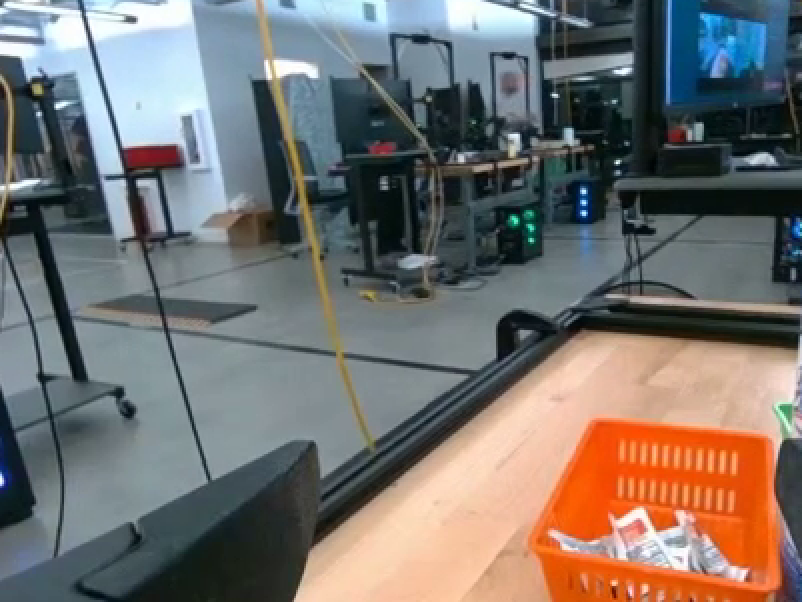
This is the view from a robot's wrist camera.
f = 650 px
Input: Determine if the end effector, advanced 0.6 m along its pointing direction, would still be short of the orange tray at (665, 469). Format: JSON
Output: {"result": false}
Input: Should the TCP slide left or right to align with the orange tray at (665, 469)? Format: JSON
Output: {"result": "right"}
